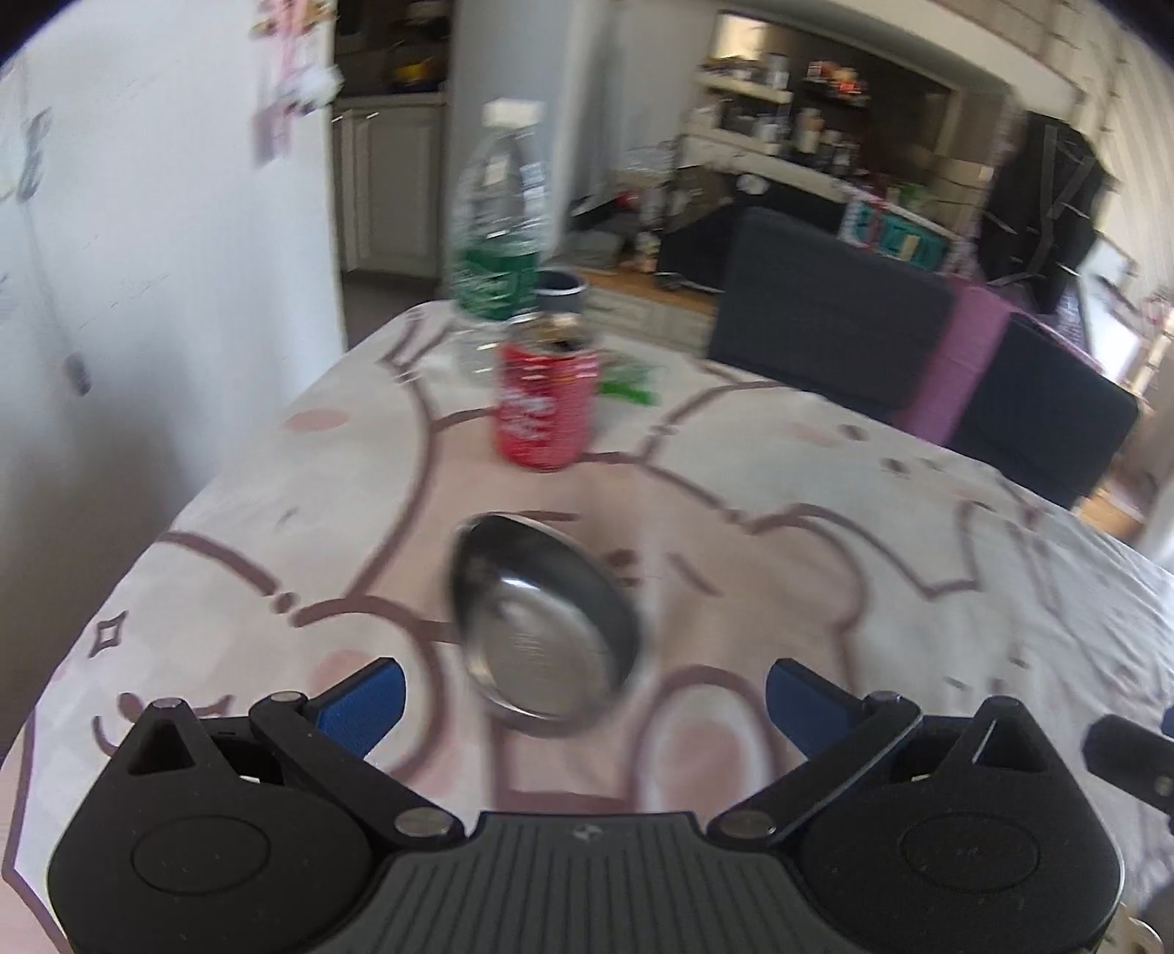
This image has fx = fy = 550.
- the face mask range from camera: Not found.
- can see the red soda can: True.
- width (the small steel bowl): 95 millimeters.
